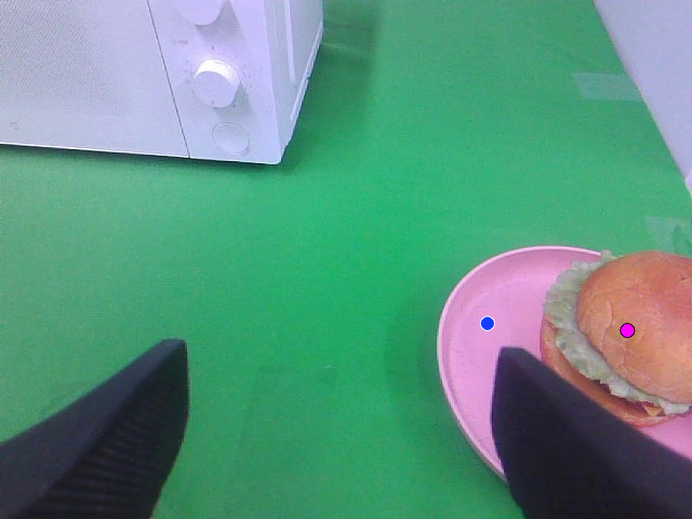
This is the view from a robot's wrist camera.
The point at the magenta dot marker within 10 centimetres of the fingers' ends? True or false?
False
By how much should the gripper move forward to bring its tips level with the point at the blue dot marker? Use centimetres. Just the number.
26.6
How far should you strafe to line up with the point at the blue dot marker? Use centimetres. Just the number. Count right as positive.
+11.5
